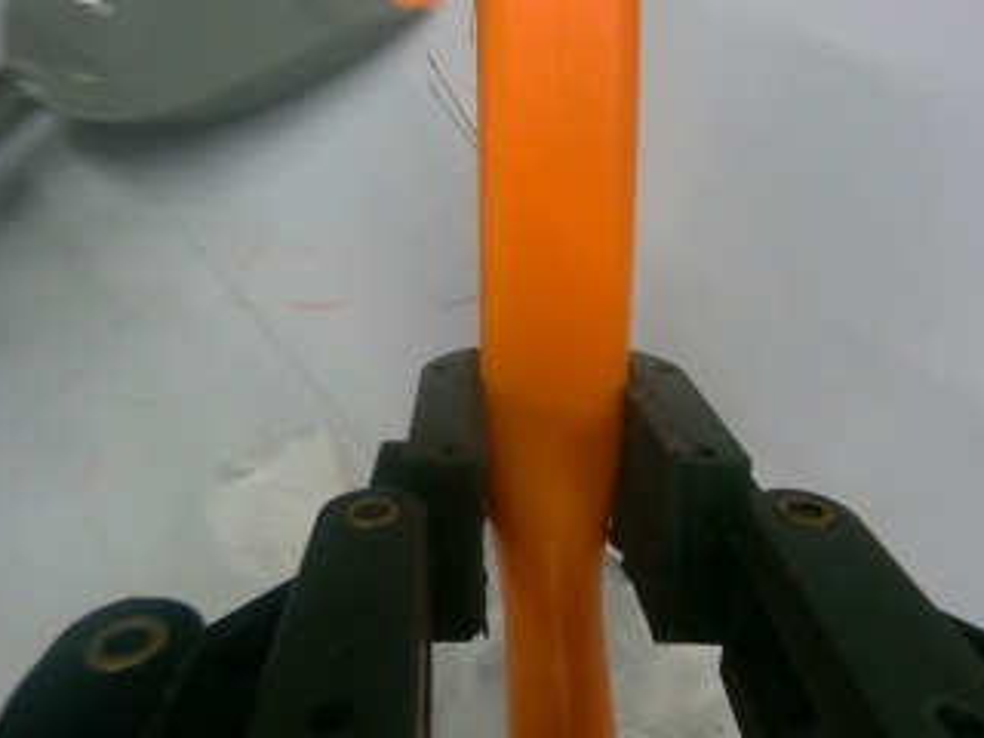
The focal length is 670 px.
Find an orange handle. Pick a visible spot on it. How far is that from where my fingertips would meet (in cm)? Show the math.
Where the fingertips would meet: at (540, 407), depth ~ 11.2 cm
Orange handle: at (558, 44), depth ~ 8.3 cm
Ahead = object depth - fingertip depth = 8.3 - 11.2 = -2.9 cm
Right of the fingertips ~ 0.0 cm
Down from the fingertips ~ -4.7 cm
Total distance = sqrt(ahead**2 + right**2 + down**2) = sqrt((-2.9)**2 + 0.0**2 + (-4.7)**2) = 5.5 cm
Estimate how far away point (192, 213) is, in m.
0.268
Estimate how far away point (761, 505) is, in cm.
7.2
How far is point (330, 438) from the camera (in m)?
0.220
